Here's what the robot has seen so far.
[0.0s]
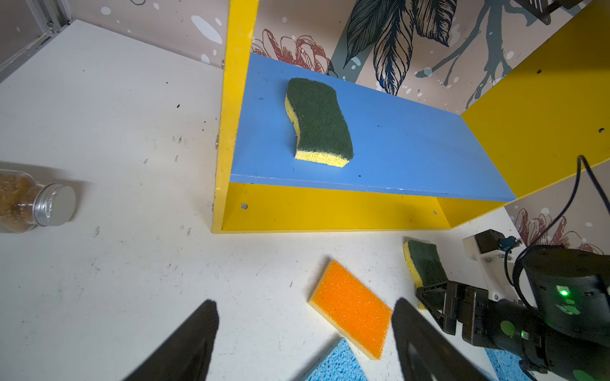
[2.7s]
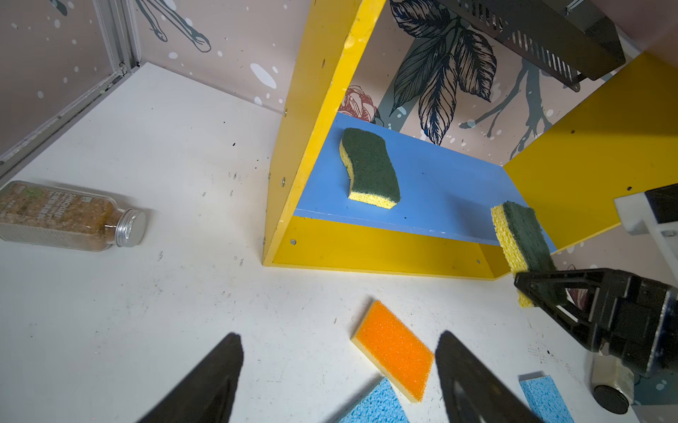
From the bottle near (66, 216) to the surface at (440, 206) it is forty-six centimetres.
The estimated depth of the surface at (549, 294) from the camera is twenty-five centimetres.
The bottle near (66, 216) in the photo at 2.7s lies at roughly twenty-five centimetres from the camera.
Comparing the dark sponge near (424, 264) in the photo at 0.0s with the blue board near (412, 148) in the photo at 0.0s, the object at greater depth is the dark sponge.
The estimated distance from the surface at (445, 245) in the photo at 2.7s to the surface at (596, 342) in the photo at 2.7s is thirty-three centimetres.
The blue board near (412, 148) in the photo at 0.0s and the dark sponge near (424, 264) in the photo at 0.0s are twenty centimetres apart.
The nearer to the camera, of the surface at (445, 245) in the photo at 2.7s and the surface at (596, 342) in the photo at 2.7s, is the surface at (596, 342) in the photo at 2.7s.
